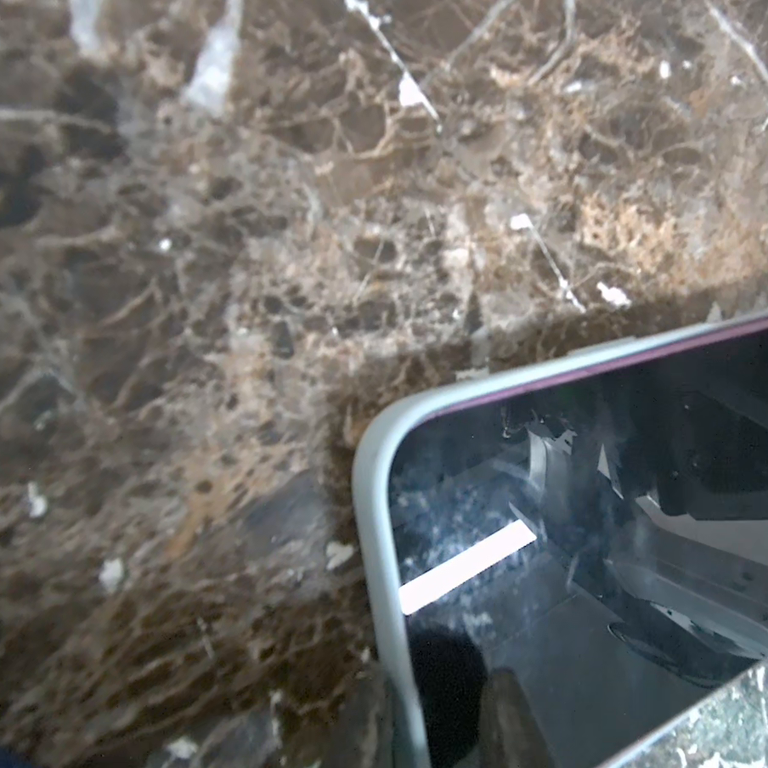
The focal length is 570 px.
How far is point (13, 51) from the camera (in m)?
0.077
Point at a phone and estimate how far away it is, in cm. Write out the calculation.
Pixel: (618, 511)
Opposite edges: (582, 350), (678, 716)
Apparent size = √((678 − 582)² + (716 − 350)²) = 378 px
Actual size ≈ 7.4 cm
Depth = focal length × actual size ÷ apparent size = 570 × 7.4 ÷ 378 = 11.2 cm
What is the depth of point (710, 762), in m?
0.141
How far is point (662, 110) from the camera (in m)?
0.139
